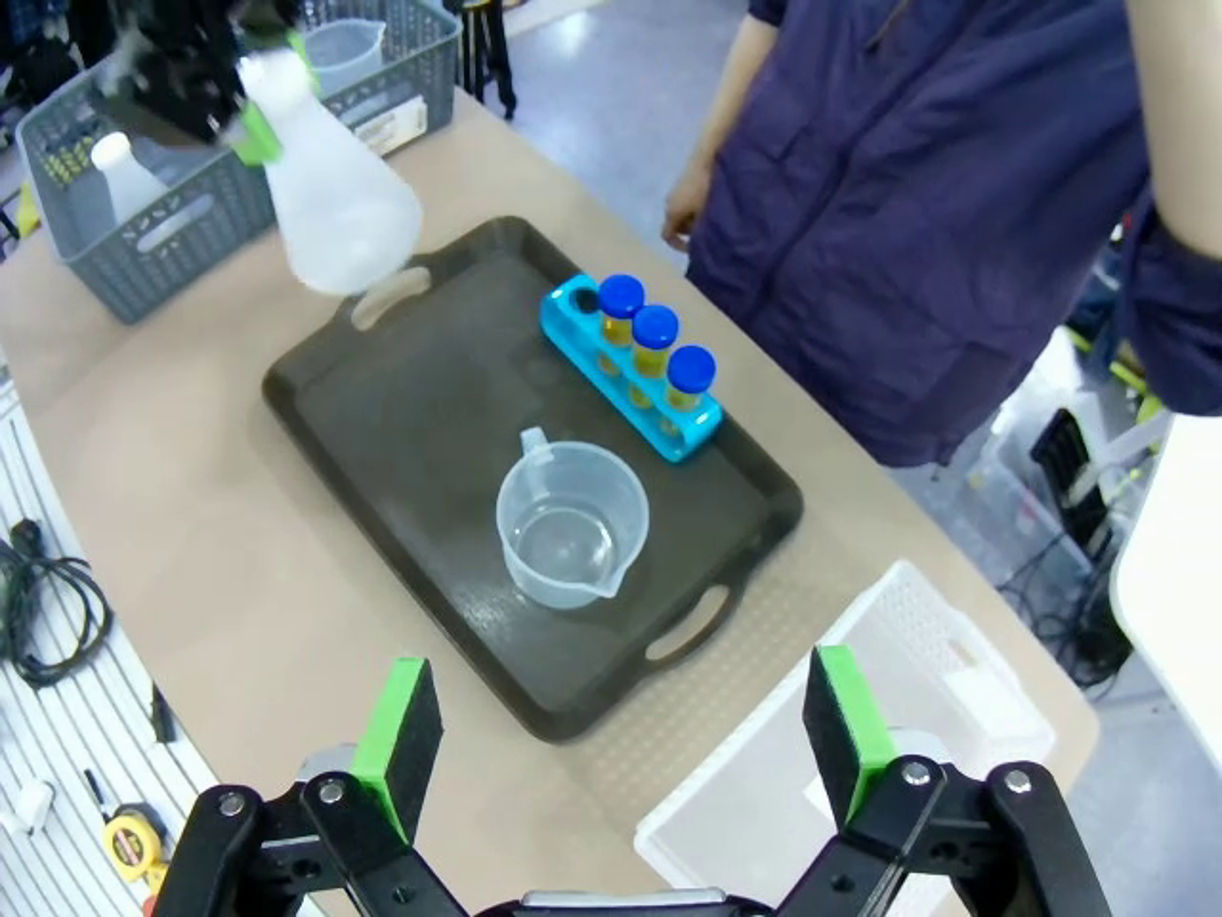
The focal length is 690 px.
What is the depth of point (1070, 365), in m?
1.827
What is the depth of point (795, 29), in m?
0.498
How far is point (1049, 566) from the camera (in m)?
1.546
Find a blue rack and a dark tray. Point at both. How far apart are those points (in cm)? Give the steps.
Blue rack: at (575, 329), depth: about 55.4 cm
Dark tray: at (409, 409), depth: about 56.3 cm
Gap in the image plane: about 15.4 cm
Depth gap = 56.3 - 55.4 = 0.9 cm
Total distance = sqrt(gap in the image plane^2 + depth gap^2) = sqrt(15.4^2 + 0.9^2) = 15.4 cm
